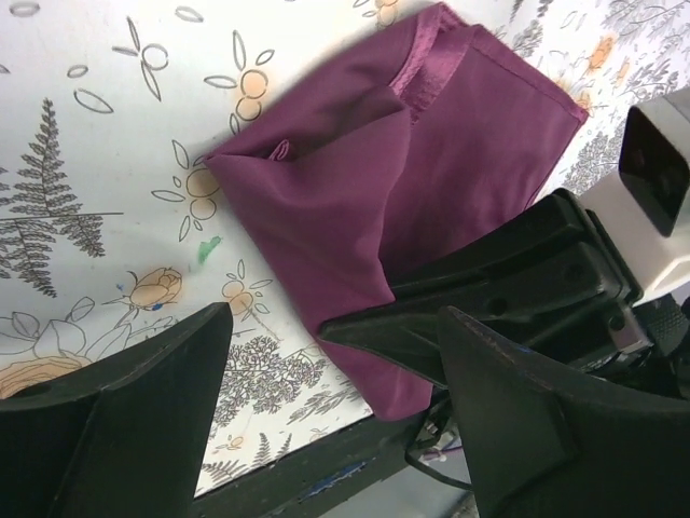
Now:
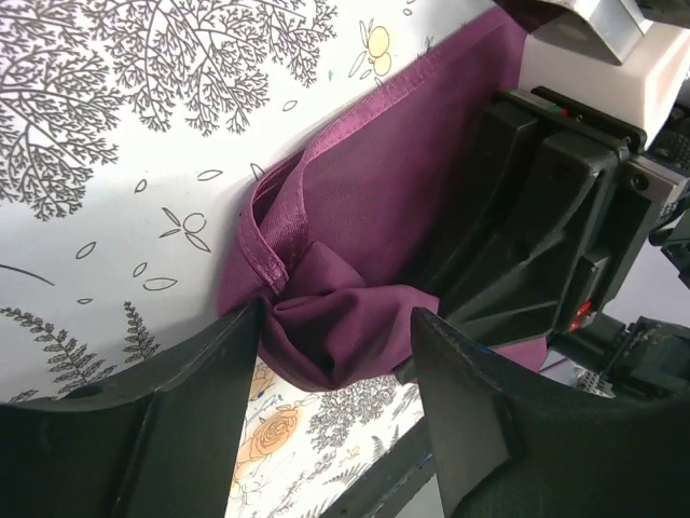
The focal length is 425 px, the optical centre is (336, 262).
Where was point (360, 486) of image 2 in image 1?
[229, 493]
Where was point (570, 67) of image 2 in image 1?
moved
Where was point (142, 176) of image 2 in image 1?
out of view
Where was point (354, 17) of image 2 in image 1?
out of view
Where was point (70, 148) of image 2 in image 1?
out of view
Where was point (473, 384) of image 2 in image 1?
on the gripper
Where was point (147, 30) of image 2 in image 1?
out of view
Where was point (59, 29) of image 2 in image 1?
out of view
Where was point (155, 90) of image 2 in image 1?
out of view
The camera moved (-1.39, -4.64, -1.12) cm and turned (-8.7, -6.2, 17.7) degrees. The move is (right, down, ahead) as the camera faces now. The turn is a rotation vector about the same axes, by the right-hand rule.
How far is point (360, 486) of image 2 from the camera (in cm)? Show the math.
In image 1: (229, 493)
Lens distortion: small
With the camera's turn undone = (229, 493) rotated by (8.7, 6.2, -17.7) degrees = (341, 426)
Parallax in y = 426 - 486 = -60 px
Pixels from centre = 426 - 262 = 164 px
Depth = (focal length * move down - pixels from centre * move ahead) / parallax = (425 * (-4.64) - 164 * (-1.12)) / (-60) = (-1972 - (-183.68)) / (-60) = -1788.32 / (-60) = 29.8 cm
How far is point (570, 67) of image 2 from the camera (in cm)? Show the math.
In image 1: it moved, so can't triangulate
Depth by eye: about 14.9 cm
